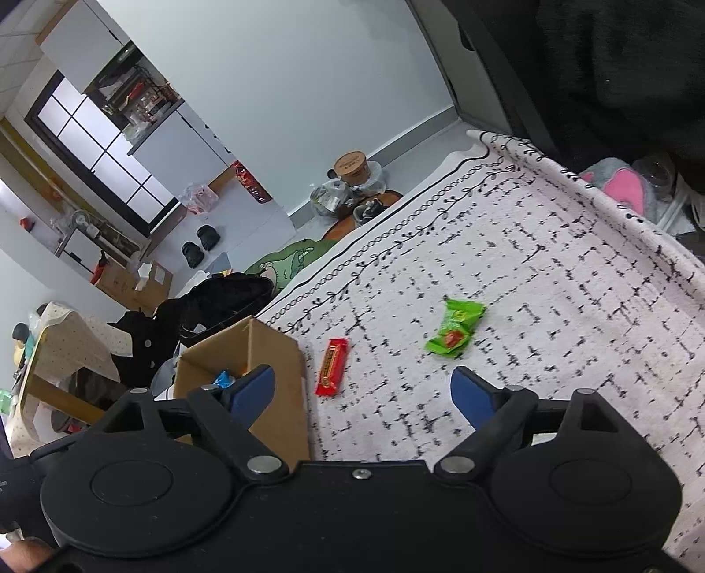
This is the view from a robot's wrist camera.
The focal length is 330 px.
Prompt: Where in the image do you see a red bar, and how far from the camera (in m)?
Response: (333, 373), 0.357 m

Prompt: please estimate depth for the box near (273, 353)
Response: 0.347 m

